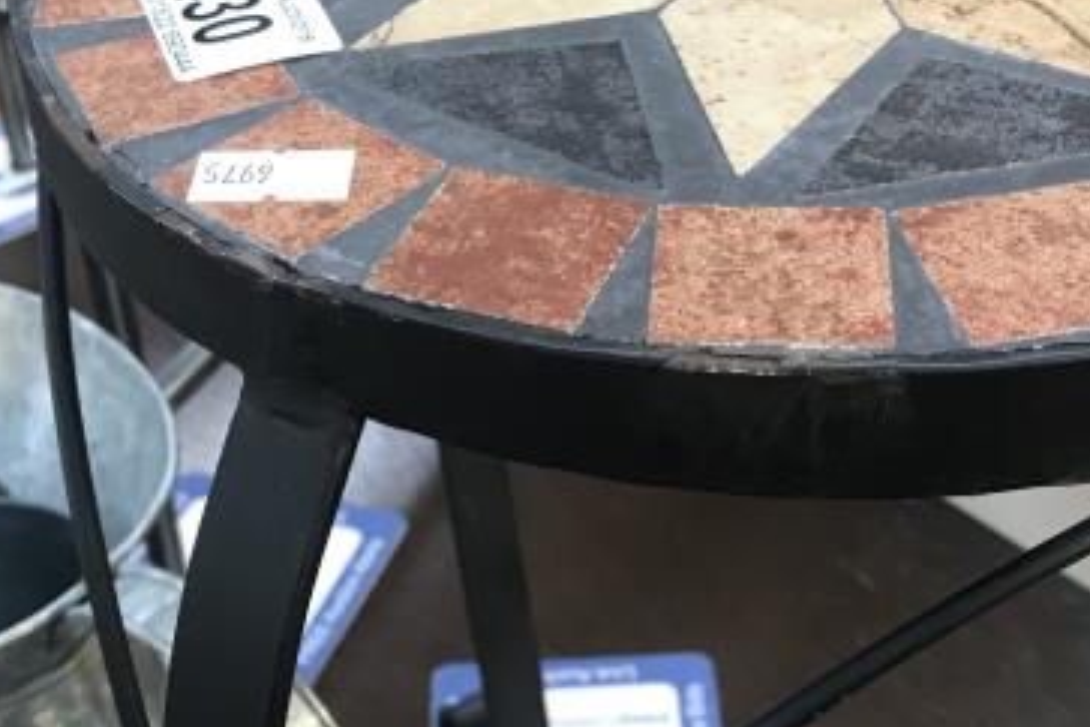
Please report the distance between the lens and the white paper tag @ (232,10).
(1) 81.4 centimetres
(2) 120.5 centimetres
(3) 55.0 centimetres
3
